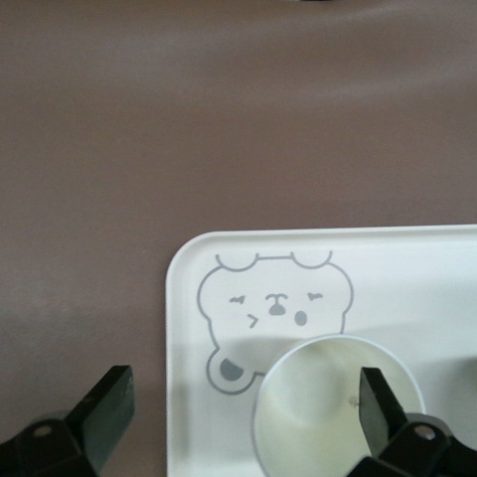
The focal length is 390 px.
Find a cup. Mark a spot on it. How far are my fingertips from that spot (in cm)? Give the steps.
Where the fingertips would meet: at (246, 388), depth ≈ 16.4 cm
Cup: at (305, 424), depth ≈ 23.9 cm
Forward = object depth - fingertip depth = 23.9 - 16.4 = 7.5 cm
Right of the fingertips ≈ 3.2 cm
Down from the fingertips ≈ 5.1 cm
Distance = sqrt(forward^2 + right^2 + down^2) = sqrt(7.5^2 + 3.2^2 + 5.1^2) = 9.6 cm
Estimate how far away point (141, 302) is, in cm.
25.3
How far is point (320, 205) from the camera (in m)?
0.270
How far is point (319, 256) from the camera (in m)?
0.262
